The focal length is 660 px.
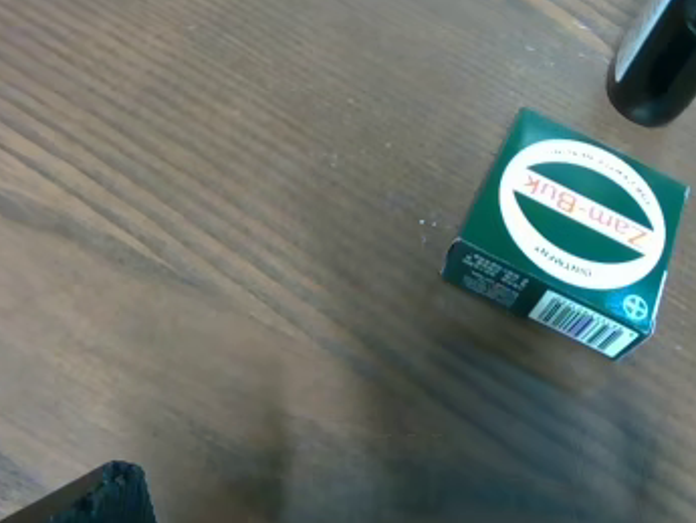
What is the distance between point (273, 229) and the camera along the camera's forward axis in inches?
8.45

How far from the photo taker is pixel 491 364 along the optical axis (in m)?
0.199

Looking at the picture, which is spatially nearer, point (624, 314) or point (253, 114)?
point (624, 314)

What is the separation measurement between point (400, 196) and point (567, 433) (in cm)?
9.5

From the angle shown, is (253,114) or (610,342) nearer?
(610,342)

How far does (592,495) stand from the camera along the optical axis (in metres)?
0.182

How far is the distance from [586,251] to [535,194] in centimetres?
2.4

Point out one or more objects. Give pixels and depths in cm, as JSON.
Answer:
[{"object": "green square box", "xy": [573, 233], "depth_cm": 19.4}]

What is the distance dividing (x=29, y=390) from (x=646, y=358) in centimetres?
18.2

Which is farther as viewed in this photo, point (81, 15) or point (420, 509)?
point (81, 15)

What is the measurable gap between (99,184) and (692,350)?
200 mm

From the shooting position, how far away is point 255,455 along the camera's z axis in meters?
0.181

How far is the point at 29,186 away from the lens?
0.702ft

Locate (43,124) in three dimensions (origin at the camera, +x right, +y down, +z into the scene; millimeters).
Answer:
(-96, -44, 225)

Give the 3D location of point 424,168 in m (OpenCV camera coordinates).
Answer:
(0.028, -0.033, 0.232)

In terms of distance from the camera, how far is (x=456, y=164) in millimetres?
234

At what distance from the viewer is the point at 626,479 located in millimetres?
185

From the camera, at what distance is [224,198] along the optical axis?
0.218 metres
